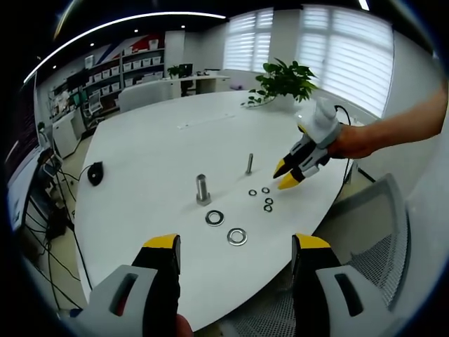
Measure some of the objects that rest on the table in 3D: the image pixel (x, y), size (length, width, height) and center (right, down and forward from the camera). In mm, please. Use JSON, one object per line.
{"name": "large metal bolt", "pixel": [203, 199], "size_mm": [26, 19, 67], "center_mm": [-43, 47, 285]}

